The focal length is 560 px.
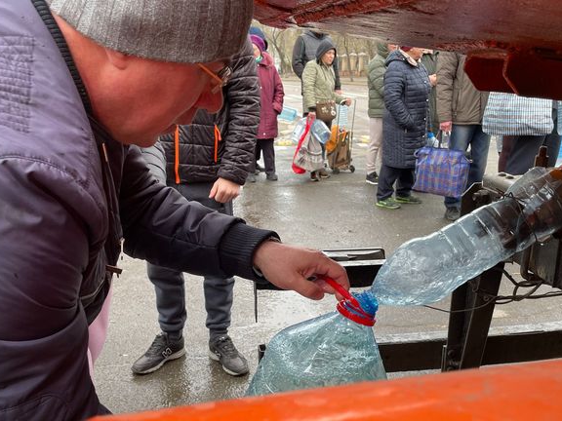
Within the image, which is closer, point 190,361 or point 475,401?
point 475,401

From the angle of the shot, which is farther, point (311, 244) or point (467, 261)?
point (311, 244)

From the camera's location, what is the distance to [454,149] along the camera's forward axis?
254 inches

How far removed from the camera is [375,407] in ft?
1.71

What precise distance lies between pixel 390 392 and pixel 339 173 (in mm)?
8635

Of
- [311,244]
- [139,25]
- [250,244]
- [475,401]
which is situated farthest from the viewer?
[311,244]

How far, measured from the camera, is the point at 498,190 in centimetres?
222

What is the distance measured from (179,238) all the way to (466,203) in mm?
1201

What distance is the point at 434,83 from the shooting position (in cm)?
751

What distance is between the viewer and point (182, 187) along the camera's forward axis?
3.42 metres

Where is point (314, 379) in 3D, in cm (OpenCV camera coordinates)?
(9, 46, 153)

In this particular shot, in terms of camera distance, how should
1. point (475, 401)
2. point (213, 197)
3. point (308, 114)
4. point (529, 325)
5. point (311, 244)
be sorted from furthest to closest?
point (308, 114)
point (311, 244)
point (213, 197)
point (529, 325)
point (475, 401)

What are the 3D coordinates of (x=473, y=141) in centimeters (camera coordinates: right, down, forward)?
(227, -81, 658)

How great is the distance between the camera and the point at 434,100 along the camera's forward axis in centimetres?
774

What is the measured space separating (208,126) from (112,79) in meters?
2.20

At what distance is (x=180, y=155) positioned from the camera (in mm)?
3351

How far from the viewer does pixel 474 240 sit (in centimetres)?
185

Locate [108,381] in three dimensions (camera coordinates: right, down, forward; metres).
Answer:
(-1.01, 1.01, 3.36)

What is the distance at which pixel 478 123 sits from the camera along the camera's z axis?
6.31 meters

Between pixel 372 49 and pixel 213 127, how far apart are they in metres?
28.7

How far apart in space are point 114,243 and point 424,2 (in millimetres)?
983

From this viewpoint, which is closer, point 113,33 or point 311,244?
point 113,33

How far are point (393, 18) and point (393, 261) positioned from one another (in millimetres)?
783
